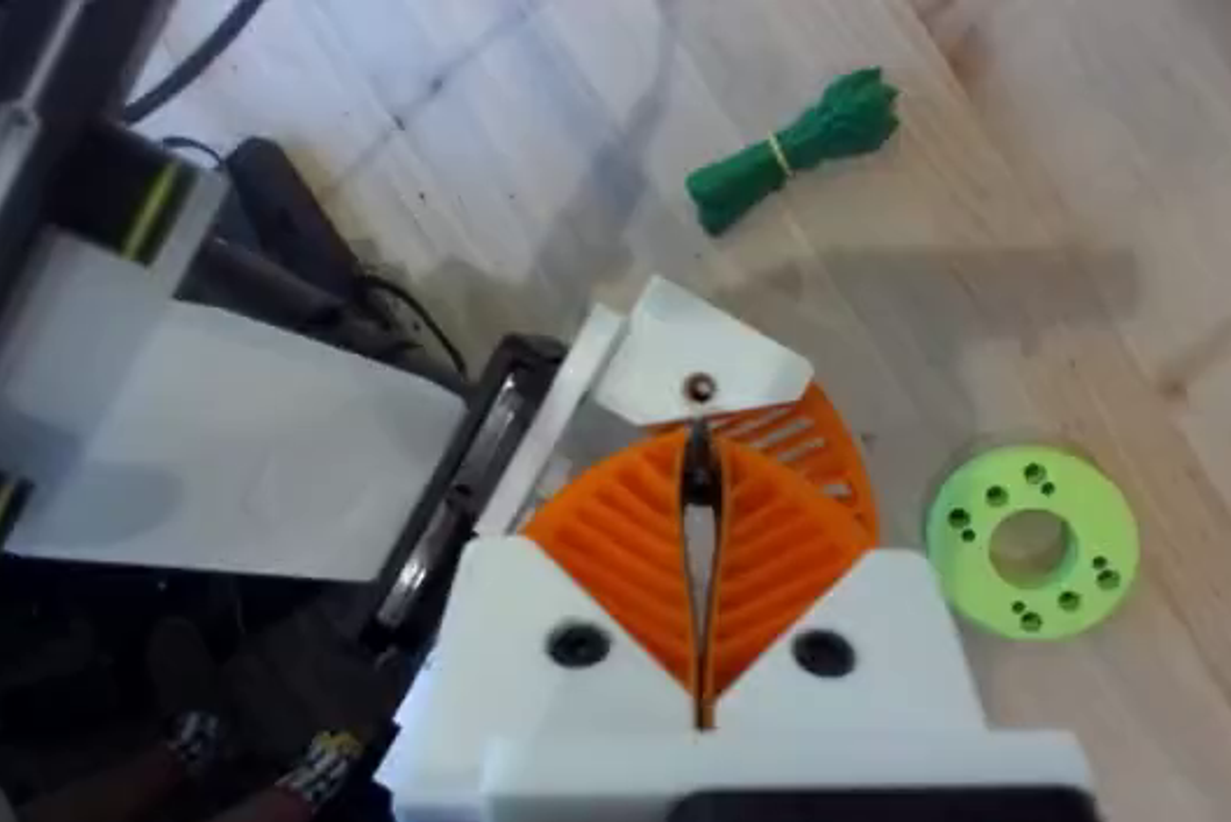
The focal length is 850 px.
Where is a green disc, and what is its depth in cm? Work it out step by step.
Pixel: (1020, 478)
Endpoints: (927, 542), (1136, 542)
Size in pixels = 1136 - 927 = 209 px
Real size: about 9.0 cm
Depth = focal length * real size / size in pixels = 850 * 9.0 / 209 = 36.6 cm
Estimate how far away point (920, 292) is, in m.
0.391
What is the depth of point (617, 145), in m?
0.406
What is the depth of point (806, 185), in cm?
39.3
